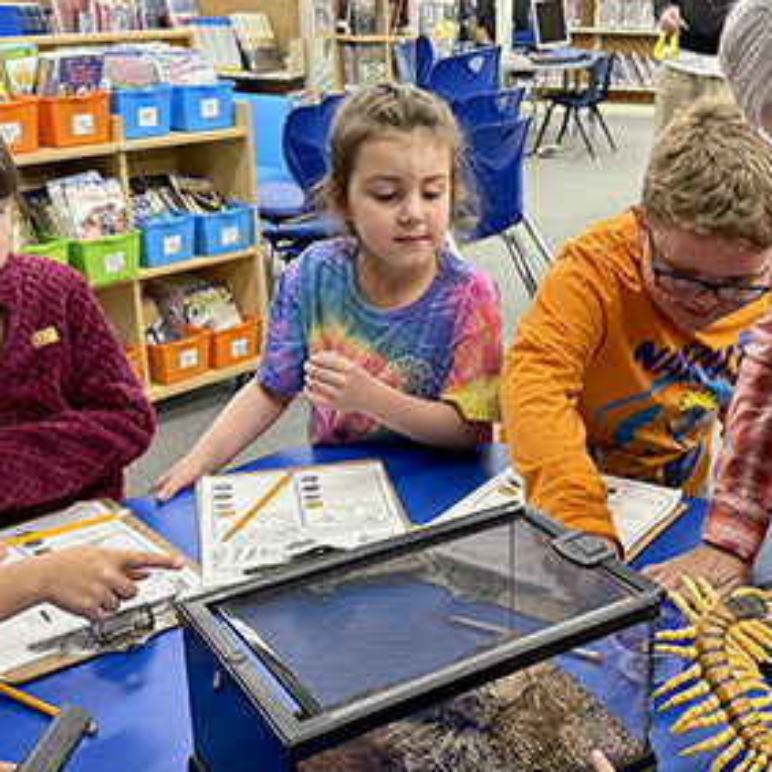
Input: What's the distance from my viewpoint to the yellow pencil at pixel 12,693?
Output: 3.9ft
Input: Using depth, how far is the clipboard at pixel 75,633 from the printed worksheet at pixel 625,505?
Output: 1.9ft
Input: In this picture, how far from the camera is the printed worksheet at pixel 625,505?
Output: 5.1ft
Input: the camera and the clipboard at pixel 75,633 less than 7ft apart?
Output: yep
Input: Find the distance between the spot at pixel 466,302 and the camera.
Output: 6.0ft
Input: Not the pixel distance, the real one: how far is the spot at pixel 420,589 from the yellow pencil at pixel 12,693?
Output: 1.2ft
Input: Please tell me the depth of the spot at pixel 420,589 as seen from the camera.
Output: 3.7ft
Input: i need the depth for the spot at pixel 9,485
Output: 5.1ft
